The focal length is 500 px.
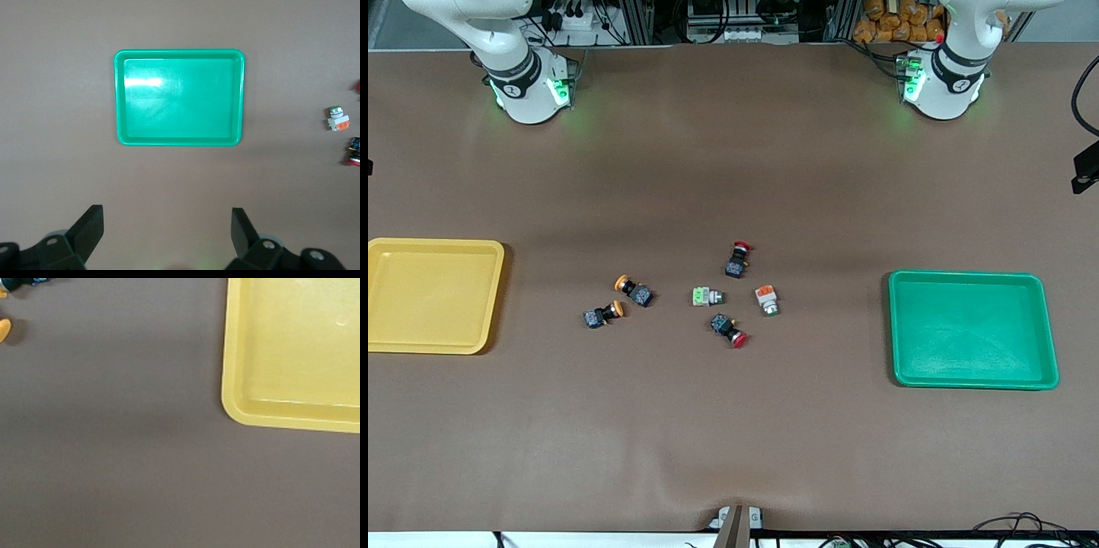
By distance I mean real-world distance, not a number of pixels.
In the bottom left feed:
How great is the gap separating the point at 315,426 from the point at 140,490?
0.245 metres

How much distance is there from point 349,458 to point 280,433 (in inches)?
3.67

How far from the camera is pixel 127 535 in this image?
695 millimetres

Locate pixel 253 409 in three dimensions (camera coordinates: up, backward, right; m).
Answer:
(0.005, -0.604, 0.090)

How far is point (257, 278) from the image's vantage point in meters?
0.574

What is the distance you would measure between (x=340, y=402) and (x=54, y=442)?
0.369 meters

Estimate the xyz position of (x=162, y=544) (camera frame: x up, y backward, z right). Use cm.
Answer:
(-17.8, -69.3, -2.3)

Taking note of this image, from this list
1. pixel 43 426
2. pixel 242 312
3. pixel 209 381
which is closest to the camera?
pixel 242 312

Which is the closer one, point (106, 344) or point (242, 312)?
point (242, 312)

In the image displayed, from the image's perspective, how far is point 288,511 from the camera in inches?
25.85

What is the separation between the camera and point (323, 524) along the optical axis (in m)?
0.656

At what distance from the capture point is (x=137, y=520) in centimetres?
68.7

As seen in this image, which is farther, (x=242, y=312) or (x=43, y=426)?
(x=43, y=426)

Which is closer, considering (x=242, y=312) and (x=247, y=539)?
(x=242, y=312)

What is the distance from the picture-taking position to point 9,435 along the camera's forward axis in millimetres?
673

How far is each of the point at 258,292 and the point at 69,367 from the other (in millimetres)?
253

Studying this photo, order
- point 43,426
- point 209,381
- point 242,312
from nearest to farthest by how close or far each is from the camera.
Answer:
point 242,312 → point 209,381 → point 43,426

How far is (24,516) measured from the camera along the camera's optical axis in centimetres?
70.5

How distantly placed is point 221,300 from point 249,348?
0.220ft

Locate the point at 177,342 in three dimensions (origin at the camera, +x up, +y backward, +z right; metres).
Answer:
(0.087, -0.609, -0.002)

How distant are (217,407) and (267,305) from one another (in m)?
0.141

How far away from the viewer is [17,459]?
2.236 ft

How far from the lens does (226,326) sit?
573 mm
